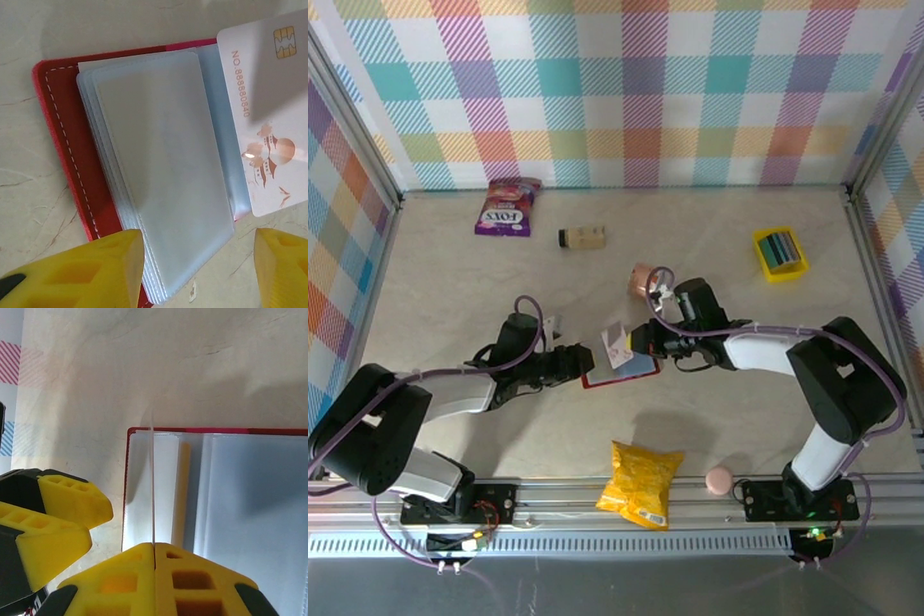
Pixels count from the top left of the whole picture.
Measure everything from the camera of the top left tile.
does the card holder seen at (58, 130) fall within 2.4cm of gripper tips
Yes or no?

no

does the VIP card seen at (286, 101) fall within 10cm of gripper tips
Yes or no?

yes

